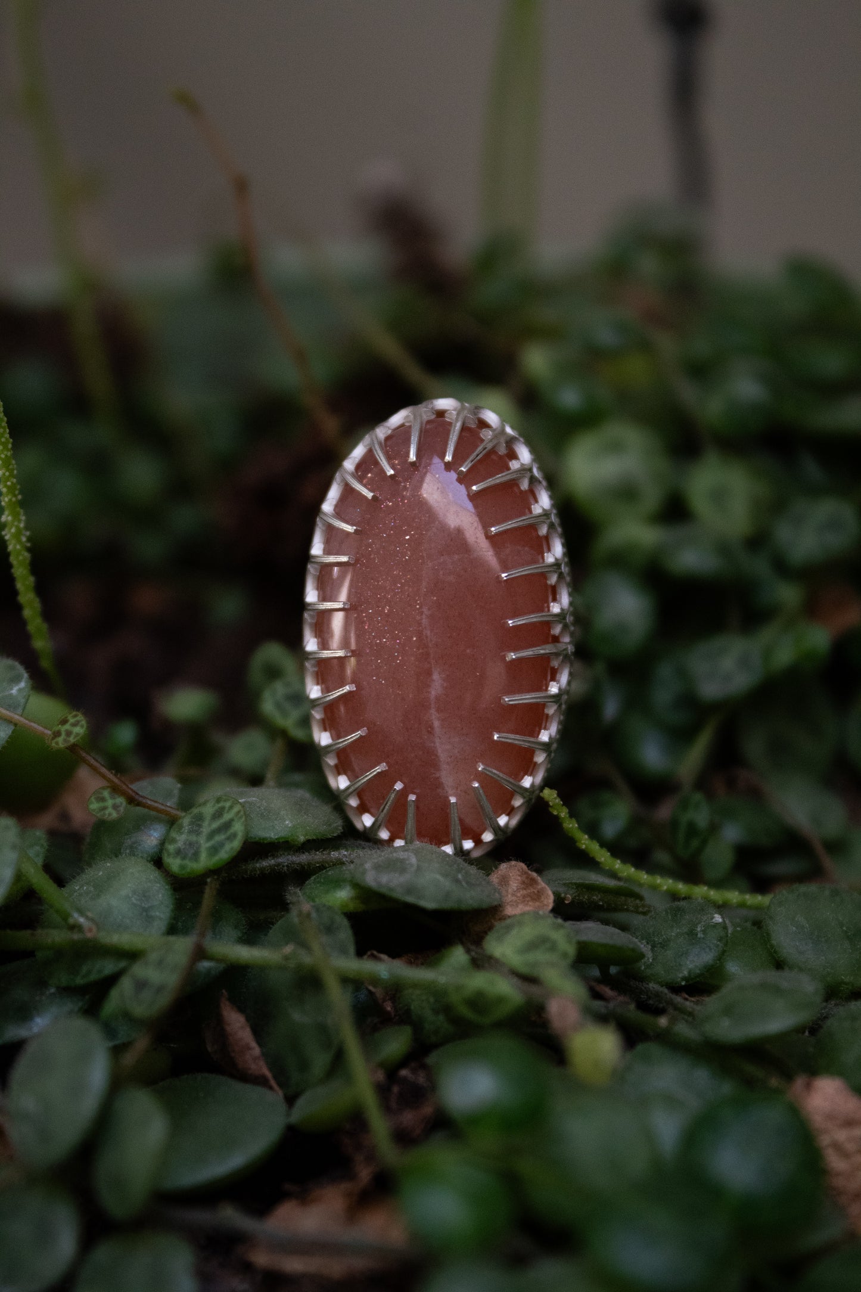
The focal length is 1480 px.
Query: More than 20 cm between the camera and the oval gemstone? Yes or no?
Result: No
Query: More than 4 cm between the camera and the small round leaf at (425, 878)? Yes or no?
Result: Yes
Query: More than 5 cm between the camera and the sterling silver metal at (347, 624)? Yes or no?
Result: Yes
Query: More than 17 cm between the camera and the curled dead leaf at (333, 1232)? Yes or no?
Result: No
